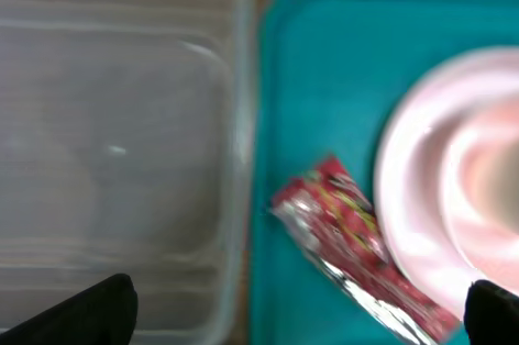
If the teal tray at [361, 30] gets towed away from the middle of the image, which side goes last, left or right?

Left

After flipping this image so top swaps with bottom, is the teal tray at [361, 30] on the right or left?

Right

